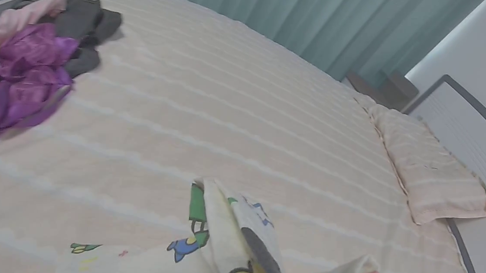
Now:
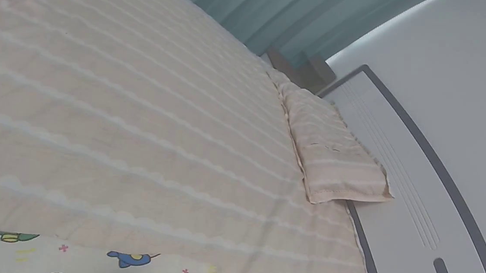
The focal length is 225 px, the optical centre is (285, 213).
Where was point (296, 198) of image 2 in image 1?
[405, 221]
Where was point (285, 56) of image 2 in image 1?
[364, 77]
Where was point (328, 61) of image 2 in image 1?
[407, 76]
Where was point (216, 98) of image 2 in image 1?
[321, 132]
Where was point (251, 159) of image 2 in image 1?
[362, 187]
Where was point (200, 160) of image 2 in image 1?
[323, 193]
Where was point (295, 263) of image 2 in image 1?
out of view
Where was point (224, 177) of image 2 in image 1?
[345, 206]
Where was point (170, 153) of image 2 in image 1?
[299, 189]
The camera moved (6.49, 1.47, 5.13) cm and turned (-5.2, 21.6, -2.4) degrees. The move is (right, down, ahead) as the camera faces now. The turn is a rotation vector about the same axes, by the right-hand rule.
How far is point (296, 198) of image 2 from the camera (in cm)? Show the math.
Same point in image 1: (405, 221)
Lens distortion: too large to triangulate
Depth by eye ≈ 62.8 cm
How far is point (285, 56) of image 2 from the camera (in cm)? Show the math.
Same point in image 1: (364, 77)
Lens distortion: too large to triangulate
Depth by eye ≈ 142.7 cm
